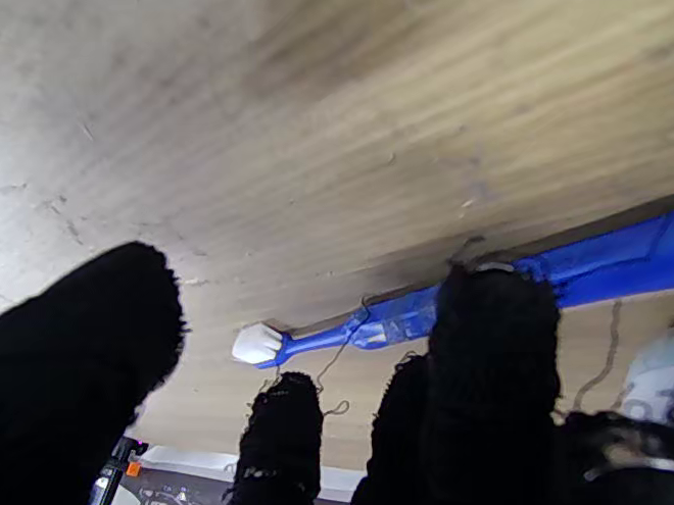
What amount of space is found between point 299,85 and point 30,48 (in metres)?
0.054

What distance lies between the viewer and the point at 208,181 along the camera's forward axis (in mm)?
139

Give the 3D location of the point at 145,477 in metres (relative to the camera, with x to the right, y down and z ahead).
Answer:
(-0.350, 0.414, 1.005)

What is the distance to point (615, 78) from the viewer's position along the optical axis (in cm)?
8.2

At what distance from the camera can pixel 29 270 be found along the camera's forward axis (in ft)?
0.782

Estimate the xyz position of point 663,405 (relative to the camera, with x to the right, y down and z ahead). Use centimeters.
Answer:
(7.6, 3.5, 12.3)

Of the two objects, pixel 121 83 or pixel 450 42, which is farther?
pixel 121 83

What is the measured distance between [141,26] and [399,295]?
9.9cm

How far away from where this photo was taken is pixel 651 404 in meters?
0.127

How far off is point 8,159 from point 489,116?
12.9cm

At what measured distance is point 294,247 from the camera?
158 millimetres

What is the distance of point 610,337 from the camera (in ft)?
0.512

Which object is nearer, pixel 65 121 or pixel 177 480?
pixel 65 121

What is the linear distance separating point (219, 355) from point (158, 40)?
21.0 centimetres

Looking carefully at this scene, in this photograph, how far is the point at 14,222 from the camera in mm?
196

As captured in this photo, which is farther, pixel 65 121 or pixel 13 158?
pixel 13 158

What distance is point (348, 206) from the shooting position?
131 mm

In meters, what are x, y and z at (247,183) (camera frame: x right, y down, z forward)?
(-0.021, -0.016, 0.134)

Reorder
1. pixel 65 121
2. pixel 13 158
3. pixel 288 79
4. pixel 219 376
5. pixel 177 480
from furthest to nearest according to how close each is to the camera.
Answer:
pixel 177 480
pixel 219 376
pixel 13 158
pixel 65 121
pixel 288 79

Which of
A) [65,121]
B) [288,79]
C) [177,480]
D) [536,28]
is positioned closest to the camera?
[536,28]

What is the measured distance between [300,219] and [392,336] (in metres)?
0.047

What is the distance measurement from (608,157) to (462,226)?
0.037 m

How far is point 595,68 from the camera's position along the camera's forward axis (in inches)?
3.23
